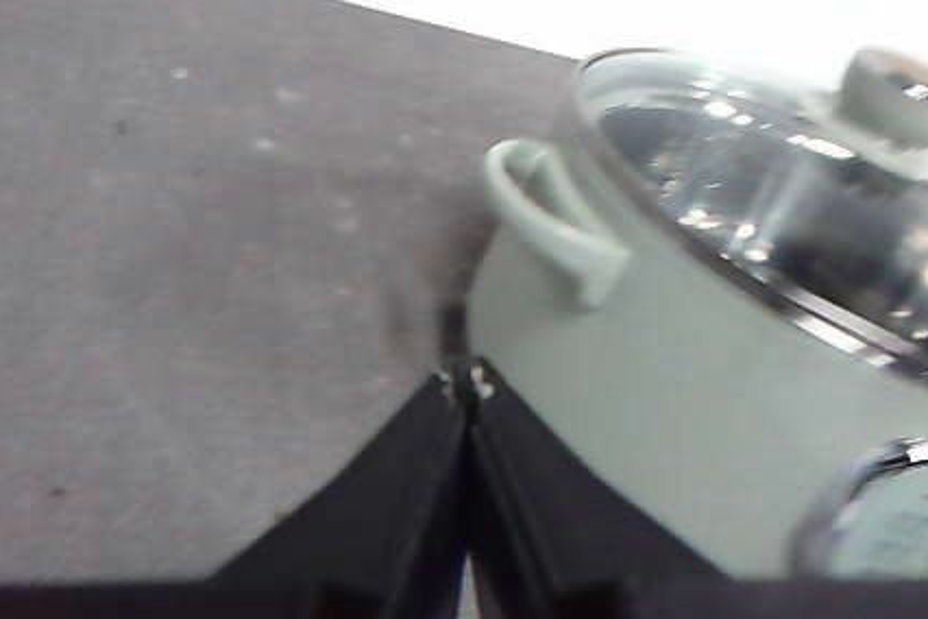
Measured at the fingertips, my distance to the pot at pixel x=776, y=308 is 19.8 centimetres.
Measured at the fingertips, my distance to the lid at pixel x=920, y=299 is 39.4 centimetres.
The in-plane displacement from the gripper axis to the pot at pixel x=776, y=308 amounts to 9.6 centimetres to the right and 6.9 centimetres down.
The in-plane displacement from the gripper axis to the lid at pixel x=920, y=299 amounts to 21.2 centimetres to the right and 13.8 centimetres down.
